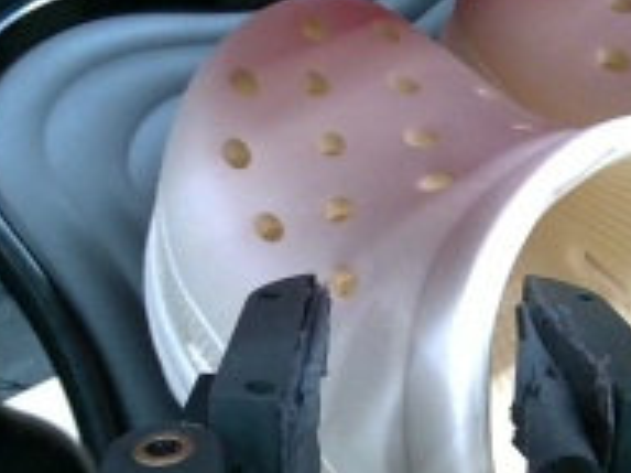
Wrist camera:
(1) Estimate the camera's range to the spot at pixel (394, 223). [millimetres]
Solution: 131 millimetres or so.
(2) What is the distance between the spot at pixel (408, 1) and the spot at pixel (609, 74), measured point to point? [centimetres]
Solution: Close to 13.2 centimetres.
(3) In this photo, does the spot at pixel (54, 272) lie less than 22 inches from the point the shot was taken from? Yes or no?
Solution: Yes.
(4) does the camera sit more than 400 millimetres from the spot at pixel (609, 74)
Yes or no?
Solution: No.
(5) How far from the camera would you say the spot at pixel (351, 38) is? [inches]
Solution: 7.4 inches, roughly.
